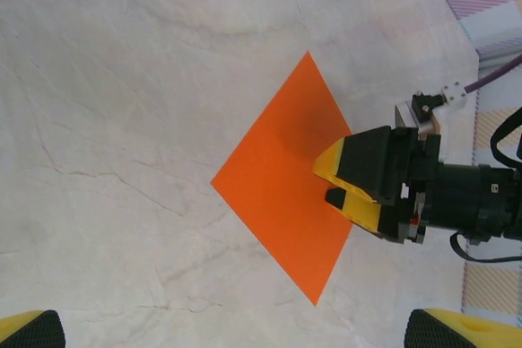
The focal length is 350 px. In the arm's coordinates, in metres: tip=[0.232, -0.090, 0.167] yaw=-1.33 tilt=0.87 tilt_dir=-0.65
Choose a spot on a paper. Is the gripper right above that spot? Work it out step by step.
Paper: at (284, 179)
Where the gripper would land: (55, 263)
Gap right in the picture: about 0.204 m
Gap up in the picture: about 0.059 m
Picture right, in the arm's axes = (cos(yaw), sin(yaw)) = (cos(-1.33), sin(-1.33)) = (0.238, -0.971)
Picture up, in the arm's axes = (-sin(yaw), cos(yaw)) = (0.971, 0.238)
Move = gap right * picture right + gap up * picture up = 0.204 * (0.238, -0.971) + 0.059 * (0.971, 0.238) = (0.106, -0.184) m
New position = tip + move = (0.232, -0.090) + (0.106, -0.184) = (0.338, -0.274) m
Distance to move = sqrt(0.106^2 + (-0.184)^2) = 0.212 m
Lined up (within 0.02 m)? 0.212 >= 0.02, so no
